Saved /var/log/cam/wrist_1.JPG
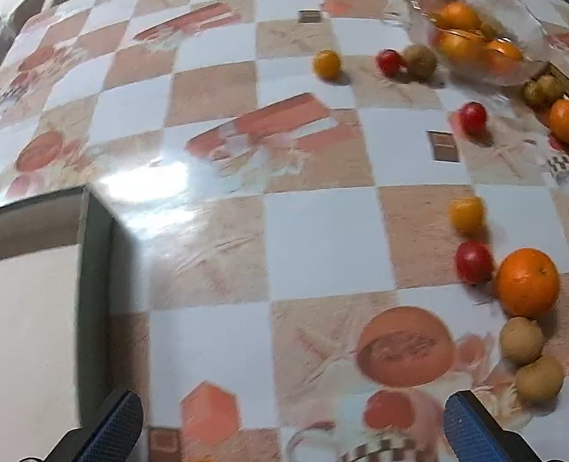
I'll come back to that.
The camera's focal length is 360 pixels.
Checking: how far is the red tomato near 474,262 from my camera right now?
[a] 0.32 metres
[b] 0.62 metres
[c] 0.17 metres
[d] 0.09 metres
[c]
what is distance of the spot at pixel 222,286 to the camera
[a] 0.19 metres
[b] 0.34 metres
[a]
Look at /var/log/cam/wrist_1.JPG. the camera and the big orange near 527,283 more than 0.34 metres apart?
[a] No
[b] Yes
[a]
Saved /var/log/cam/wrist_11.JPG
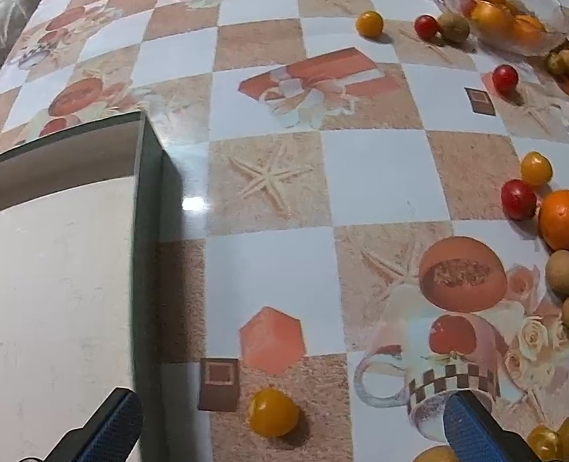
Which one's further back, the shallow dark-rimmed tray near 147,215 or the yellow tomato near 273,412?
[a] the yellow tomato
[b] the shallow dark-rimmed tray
[b]
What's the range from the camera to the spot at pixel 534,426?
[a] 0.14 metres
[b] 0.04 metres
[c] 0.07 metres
[a]
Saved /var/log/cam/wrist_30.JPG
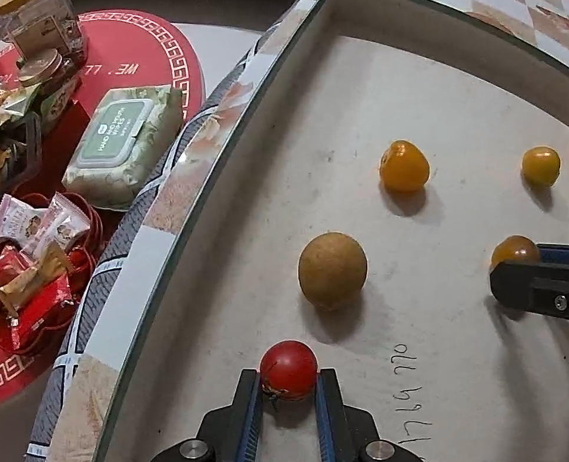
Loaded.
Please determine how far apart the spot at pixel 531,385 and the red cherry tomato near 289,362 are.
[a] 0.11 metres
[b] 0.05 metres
[a]
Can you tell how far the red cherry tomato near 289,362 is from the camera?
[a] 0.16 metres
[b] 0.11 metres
[b]
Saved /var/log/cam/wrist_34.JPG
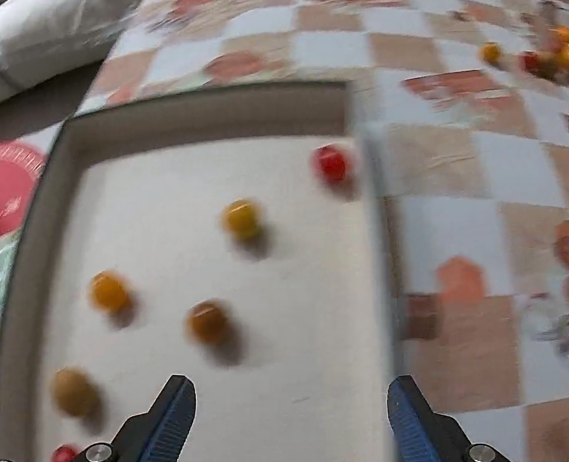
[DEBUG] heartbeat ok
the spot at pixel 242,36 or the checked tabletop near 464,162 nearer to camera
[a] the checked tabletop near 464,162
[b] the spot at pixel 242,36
[a]
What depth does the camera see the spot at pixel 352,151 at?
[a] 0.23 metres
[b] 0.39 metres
[a]
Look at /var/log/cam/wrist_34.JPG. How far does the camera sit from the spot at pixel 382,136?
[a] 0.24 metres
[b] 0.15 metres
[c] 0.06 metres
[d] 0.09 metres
[a]
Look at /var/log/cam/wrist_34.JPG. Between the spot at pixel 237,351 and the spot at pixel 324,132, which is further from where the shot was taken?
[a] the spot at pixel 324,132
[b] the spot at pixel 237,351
[a]
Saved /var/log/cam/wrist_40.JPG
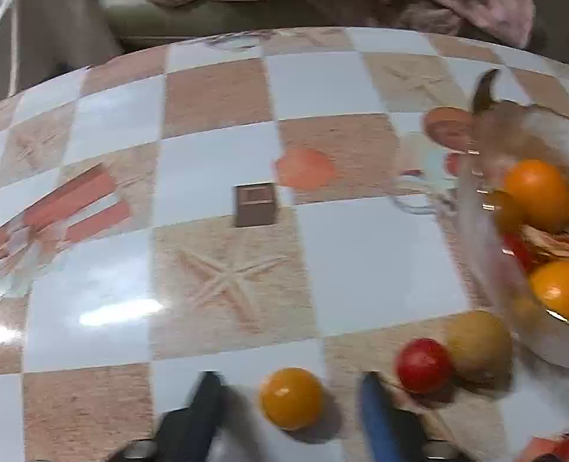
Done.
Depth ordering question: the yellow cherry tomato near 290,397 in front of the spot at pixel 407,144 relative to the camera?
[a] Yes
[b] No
[a]
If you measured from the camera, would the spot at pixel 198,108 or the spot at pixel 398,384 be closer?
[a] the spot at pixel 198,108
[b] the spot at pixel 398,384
[b]
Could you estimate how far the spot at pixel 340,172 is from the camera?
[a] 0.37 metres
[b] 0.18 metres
[b]
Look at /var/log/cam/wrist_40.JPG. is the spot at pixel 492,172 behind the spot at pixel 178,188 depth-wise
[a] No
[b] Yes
[a]
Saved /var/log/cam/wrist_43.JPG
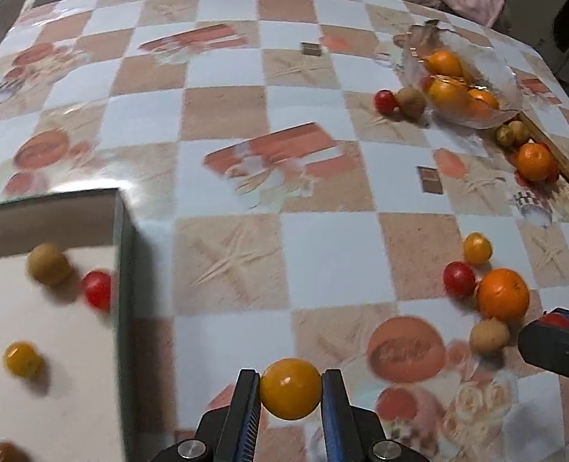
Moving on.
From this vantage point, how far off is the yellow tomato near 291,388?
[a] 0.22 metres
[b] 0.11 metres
[b]
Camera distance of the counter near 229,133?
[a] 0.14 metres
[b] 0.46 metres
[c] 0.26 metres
[c]
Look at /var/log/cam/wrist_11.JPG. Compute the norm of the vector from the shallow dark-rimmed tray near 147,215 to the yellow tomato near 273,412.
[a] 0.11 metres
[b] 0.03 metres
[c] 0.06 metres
[a]
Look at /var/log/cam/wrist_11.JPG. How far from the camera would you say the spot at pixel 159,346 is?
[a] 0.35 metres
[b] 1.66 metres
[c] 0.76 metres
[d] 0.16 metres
[d]
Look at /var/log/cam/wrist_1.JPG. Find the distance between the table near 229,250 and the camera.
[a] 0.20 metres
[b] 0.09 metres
[a]
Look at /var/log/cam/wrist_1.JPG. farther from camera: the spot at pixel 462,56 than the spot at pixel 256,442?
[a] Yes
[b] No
[a]
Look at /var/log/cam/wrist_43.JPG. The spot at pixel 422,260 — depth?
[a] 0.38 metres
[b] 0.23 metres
[b]
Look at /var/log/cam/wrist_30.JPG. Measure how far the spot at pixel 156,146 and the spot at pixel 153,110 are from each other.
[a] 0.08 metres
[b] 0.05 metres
[b]
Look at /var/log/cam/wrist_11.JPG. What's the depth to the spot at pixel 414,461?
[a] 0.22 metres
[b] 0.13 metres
[b]
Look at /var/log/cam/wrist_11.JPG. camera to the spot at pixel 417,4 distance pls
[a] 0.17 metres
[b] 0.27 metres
[b]
